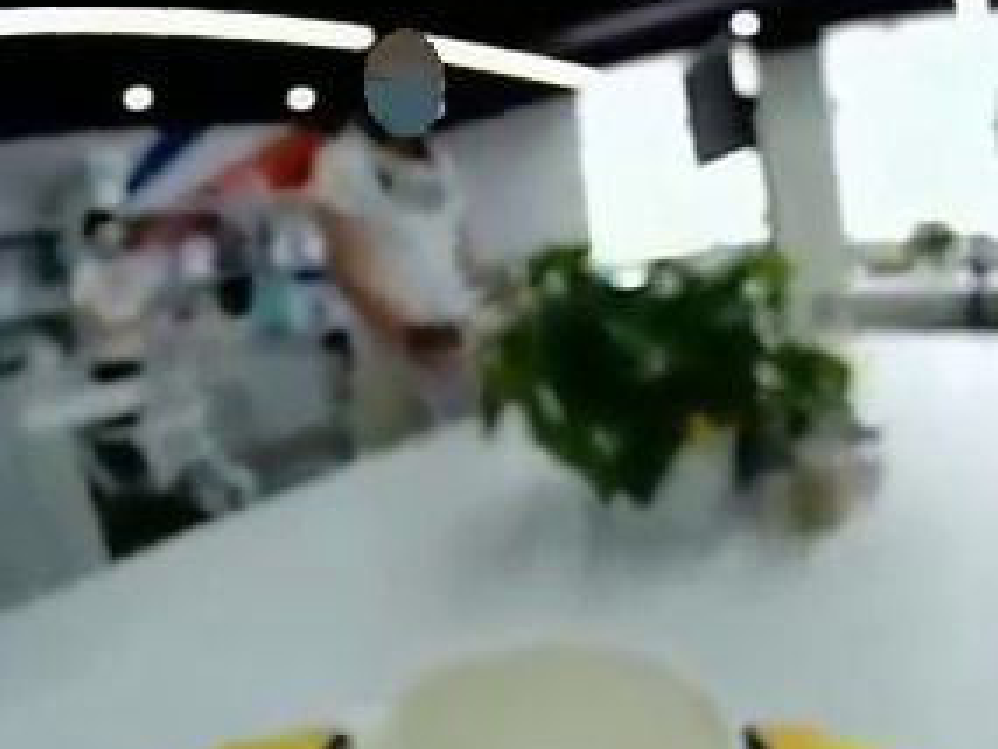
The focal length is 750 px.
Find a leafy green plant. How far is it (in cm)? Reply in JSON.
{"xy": [625, 379], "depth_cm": 67.0}
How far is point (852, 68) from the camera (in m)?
4.586
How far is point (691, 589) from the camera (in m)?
0.647
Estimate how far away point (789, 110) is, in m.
4.950
